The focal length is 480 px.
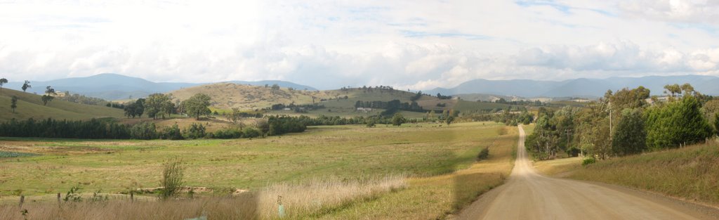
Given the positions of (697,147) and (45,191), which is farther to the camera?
(45,191)

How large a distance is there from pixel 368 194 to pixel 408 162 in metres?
56.5

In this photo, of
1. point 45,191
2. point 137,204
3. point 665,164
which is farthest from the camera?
point 45,191

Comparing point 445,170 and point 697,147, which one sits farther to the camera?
point 445,170

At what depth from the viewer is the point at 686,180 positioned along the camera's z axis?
18953 millimetres

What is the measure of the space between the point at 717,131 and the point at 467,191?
4601 centimetres

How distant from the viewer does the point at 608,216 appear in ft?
44.4

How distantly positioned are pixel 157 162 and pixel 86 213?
70.0 meters

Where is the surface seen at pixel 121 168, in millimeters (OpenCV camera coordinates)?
(-34530, 8442, 69938)

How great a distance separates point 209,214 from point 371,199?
7.16 meters

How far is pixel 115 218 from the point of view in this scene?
47.9ft

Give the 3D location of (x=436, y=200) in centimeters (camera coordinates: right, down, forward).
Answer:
(295, 347, 1850)

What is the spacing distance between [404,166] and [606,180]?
41133mm

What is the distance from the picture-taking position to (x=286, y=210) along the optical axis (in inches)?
672

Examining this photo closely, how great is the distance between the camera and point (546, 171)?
62.0 m

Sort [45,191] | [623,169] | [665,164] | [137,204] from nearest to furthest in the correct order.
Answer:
1. [137,204]
2. [665,164]
3. [623,169]
4. [45,191]

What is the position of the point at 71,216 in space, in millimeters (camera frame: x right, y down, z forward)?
(-8498, 3126, 14234)

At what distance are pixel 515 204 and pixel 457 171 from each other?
146 feet

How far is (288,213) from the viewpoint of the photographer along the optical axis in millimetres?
16875

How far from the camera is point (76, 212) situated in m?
14.5

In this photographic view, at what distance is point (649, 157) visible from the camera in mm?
33969

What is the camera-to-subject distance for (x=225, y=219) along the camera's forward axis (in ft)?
50.4
